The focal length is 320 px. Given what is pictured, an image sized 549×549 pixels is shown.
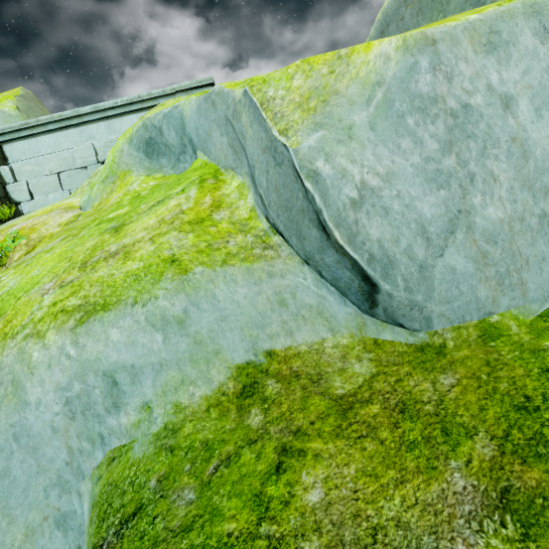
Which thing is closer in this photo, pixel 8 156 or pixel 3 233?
pixel 3 233

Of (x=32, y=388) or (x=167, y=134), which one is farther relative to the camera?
(x=167, y=134)

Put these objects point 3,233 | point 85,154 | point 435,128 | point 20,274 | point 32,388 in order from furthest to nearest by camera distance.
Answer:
1. point 85,154
2. point 3,233
3. point 20,274
4. point 32,388
5. point 435,128

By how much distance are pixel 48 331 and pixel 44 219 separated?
3.85 meters

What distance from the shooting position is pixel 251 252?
2.20 metres

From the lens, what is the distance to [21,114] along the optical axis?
1472 centimetres

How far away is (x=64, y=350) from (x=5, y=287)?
1875mm

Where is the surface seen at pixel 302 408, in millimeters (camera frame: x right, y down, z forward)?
(143, 678, 1635)

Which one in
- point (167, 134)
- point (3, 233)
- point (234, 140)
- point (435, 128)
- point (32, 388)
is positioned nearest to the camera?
point (435, 128)

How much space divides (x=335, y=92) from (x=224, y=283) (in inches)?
53.1

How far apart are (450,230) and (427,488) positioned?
1.21 meters

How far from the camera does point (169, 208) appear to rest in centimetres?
281

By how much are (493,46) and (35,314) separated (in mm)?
3242

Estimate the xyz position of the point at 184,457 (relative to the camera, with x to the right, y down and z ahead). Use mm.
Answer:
(-441, 891, 1592)

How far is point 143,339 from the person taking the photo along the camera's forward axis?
6.12 feet

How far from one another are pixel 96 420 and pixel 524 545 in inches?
78.3

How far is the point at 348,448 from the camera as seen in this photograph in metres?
1.42

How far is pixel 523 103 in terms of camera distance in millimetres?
1703

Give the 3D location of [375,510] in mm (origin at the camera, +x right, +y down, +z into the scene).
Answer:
(382, 887, 1217)

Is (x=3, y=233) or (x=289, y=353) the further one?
(x=3, y=233)

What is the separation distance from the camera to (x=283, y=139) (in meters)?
1.85

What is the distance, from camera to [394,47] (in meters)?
1.75

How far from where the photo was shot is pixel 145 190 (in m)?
4.21
